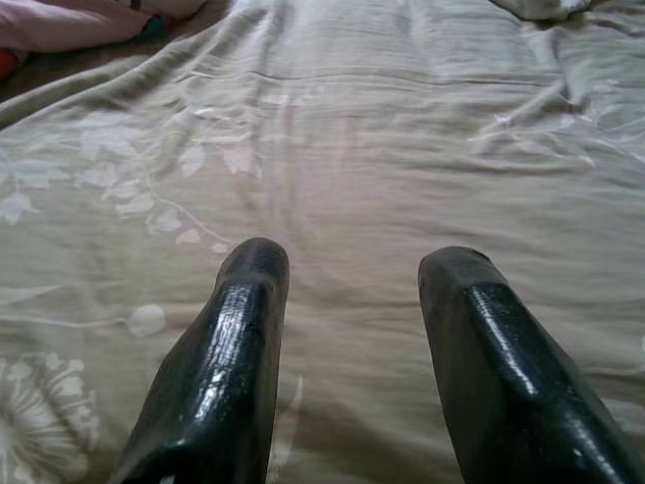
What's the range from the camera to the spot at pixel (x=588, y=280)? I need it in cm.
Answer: 26.1
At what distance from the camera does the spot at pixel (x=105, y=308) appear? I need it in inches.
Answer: 9.3
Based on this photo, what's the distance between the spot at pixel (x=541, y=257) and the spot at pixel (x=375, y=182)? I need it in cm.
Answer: 12.8
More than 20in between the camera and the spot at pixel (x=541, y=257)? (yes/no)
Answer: No.
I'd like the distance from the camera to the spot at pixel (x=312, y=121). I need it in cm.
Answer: 36.3
